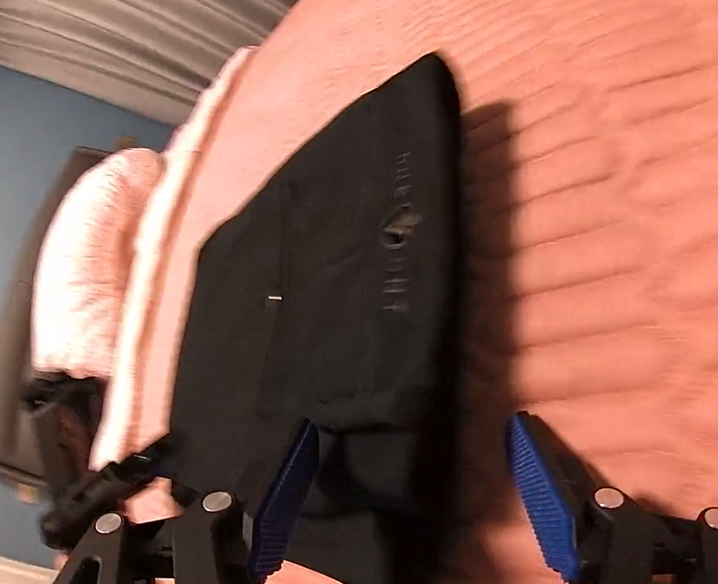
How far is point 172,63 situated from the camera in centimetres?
166.2

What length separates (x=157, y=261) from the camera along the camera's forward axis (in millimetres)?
877

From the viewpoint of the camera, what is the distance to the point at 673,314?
0.088 m

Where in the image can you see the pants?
(335,287)

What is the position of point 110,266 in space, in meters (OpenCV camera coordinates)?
(-0.803, -0.097, 1.098)

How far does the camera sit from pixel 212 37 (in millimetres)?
1547

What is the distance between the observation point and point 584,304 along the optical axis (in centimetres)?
11.2

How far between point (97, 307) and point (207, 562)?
1.231 m

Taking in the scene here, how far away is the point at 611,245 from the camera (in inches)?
4.33

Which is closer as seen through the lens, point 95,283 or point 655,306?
point 655,306

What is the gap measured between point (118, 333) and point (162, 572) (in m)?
1.188

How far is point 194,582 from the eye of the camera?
0.053 meters

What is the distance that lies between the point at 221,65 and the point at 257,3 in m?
0.407

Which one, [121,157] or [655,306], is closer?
[655,306]

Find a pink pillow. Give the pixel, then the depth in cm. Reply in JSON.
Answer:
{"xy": [90, 261], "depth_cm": 105.1}

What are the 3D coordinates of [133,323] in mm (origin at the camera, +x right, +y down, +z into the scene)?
(-528, 62, 821)

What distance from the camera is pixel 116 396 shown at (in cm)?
77.4

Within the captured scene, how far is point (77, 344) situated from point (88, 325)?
0.066 metres
